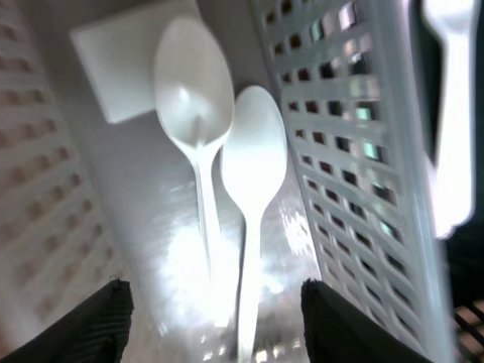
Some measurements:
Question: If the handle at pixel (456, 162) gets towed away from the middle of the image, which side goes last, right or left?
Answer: left

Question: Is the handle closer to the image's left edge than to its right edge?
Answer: no

